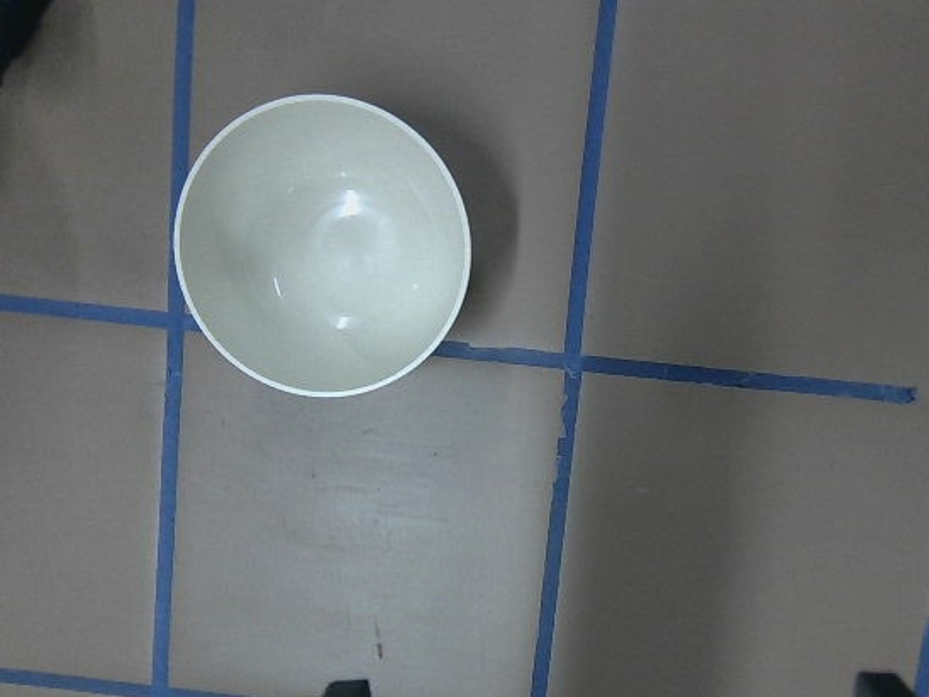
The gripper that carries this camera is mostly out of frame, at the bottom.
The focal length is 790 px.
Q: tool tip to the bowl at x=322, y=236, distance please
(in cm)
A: approx. 36.7cm
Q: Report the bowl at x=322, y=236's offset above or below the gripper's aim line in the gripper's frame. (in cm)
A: 12.4cm up
